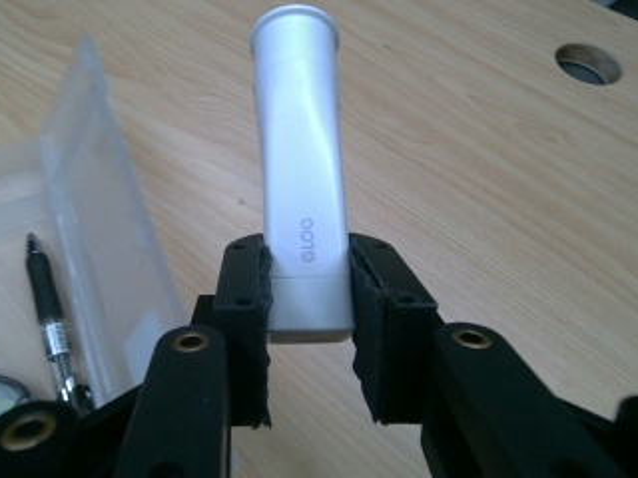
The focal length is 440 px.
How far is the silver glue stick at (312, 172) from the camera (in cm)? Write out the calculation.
Real size: about 1.9 cm
Edges: (264, 175), (342, 171)
Size in pixels = sqrt((342 - 264)^2 + (175 - 171)^2) = 78 px
Distance from the camera = focal length * real size / size in pixels = 440 * 1.9 / 78 = 10.7 cm
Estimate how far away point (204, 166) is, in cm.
26.8
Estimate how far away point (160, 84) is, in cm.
30.4
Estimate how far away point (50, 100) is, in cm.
29.1
